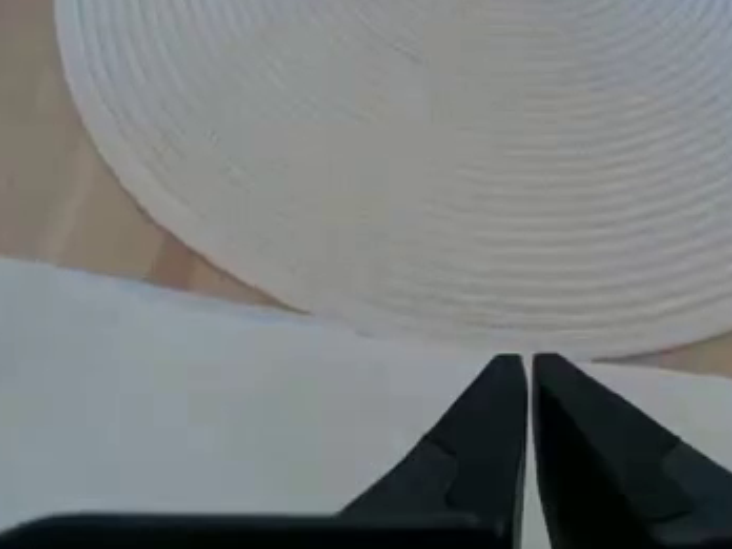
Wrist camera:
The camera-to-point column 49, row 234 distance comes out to 25 cm.
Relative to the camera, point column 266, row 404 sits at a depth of 21 cm.
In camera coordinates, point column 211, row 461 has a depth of 21 cm.
